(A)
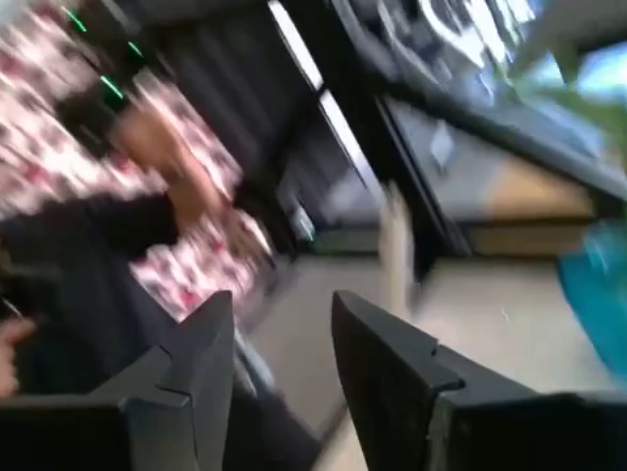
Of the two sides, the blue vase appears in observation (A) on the right.
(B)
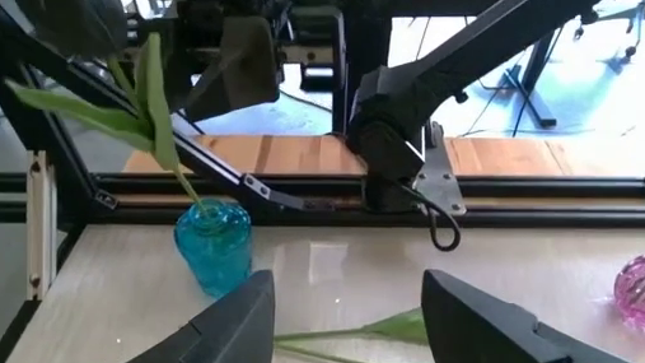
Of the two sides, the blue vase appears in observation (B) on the left.
